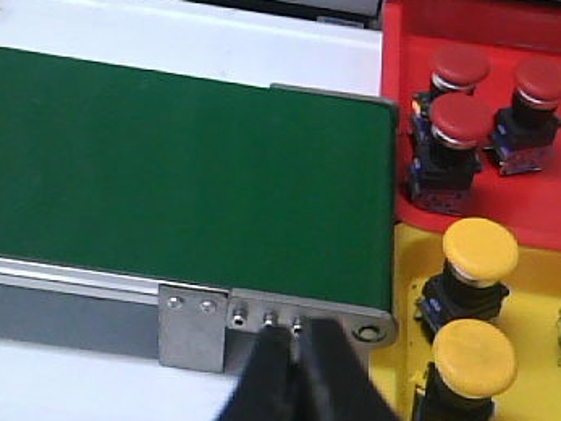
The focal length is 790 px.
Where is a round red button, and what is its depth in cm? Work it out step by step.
Pixel: (463, 117)
Endpoints: (431, 103), (489, 132)
Size in pixels = √((489 - 431)² + (132 - 103)²) = 65 px
Physical size ≈ 3.7 cm
Depth = focal length · physical size / size in pixels = 790 · 3.7 / 65 = 45.0 cm
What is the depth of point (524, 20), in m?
0.62
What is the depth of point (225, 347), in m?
0.40
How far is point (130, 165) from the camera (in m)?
0.42
